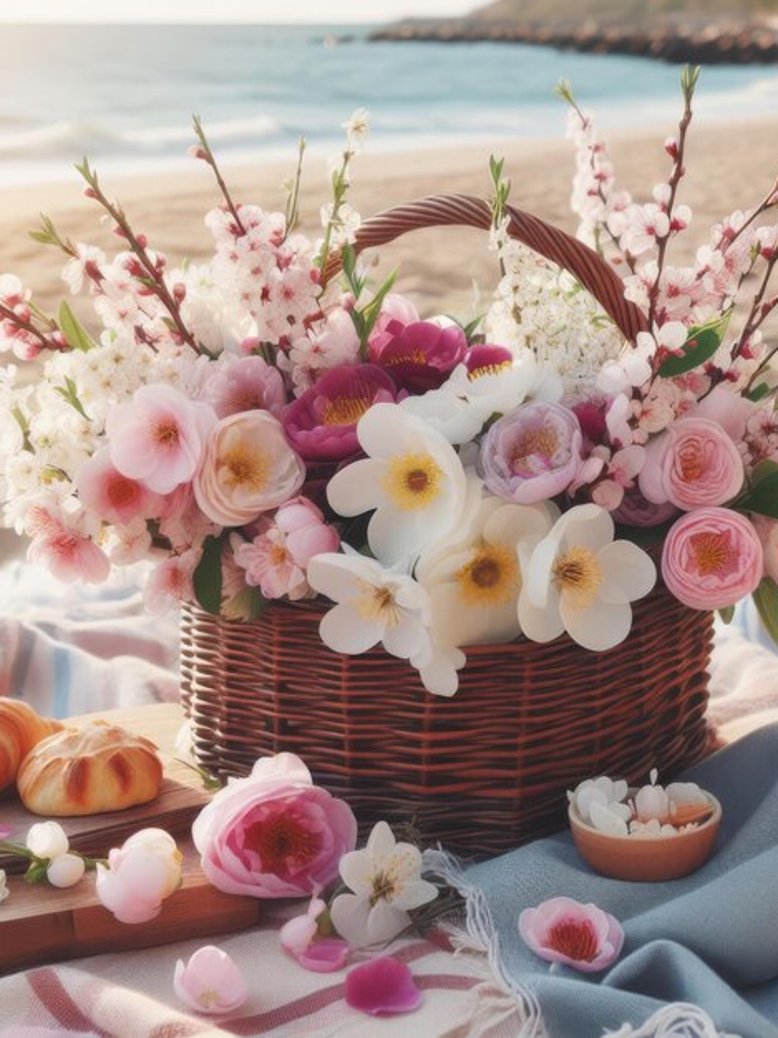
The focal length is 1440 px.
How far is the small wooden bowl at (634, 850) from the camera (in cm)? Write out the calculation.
Opposite edges: (570, 832), (721, 823)
True span ~ 11.0 cm
Span in pixels = sqrt((721 - 570)**2 + (832 - 823)**2) = 151 px
Depth = focal length * true span / span in pixels = 1440 * 11.0 / 151 = 104.9 cm
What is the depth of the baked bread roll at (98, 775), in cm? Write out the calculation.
Opposite edges: (16, 781), (163, 764)
True span ~ 11.3 cm
Span in pixels = sqrt((163 - 16)**2 + (781 - 764)**2) = 148 px
Depth = focal length * true span / span in pixels = 1440 * 11.3 / 148 = 109.9 cm
